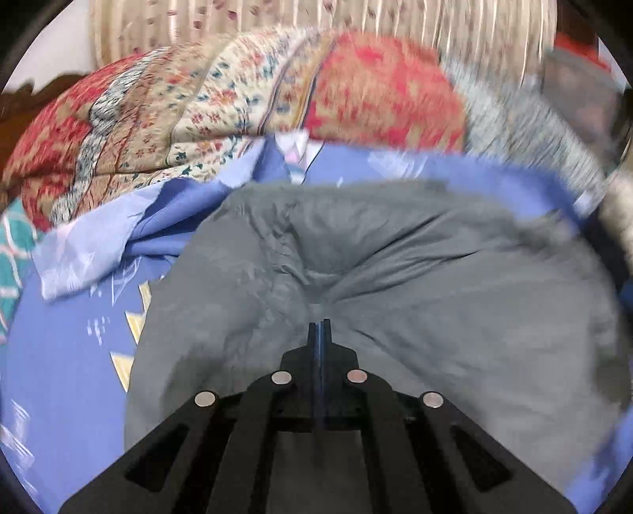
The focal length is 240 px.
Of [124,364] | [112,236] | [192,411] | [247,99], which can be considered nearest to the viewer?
[192,411]

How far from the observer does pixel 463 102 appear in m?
0.256

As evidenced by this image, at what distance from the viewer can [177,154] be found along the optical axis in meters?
0.265

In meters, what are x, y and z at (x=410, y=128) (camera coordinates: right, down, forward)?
(0.122, -0.184, 0.265)

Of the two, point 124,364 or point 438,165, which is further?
point 438,165

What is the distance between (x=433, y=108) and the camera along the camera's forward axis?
257mm

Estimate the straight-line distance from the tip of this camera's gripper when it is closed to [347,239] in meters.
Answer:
0.060

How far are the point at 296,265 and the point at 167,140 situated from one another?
11.27 inches

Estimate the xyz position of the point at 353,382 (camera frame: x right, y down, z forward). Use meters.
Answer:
(0.012, 0.038, 0.074)

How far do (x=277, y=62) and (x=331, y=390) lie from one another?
0.394 meters

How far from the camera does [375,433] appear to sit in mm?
52

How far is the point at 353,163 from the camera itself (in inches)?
10.56

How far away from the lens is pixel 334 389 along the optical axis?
0.247ft

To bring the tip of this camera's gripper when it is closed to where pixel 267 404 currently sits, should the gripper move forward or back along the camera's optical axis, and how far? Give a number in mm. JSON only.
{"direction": "back", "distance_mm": 68}

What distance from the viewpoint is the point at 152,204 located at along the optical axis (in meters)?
0.222

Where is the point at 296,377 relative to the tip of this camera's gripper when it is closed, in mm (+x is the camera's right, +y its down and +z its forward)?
(-7, 4, -52)

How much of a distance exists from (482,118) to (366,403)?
1.334ft

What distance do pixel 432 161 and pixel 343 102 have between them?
0.138 metres

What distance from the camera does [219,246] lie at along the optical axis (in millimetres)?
154

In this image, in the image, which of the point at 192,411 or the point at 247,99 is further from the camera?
the point at 247,99

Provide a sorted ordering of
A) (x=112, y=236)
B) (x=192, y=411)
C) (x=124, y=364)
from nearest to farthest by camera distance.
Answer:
(x=192, y=411) < (x=124, y=364) < (x=112, y=236)

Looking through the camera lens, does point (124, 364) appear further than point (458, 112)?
No

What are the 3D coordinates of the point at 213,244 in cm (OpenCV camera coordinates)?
(-7.1, -1.6, 15.5)

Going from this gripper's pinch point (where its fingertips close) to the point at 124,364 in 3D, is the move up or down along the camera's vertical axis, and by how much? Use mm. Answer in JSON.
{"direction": "down", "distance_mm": 54}

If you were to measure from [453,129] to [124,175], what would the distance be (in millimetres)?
497

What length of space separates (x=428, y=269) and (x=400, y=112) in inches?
9.29

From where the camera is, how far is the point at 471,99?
0.257 metres
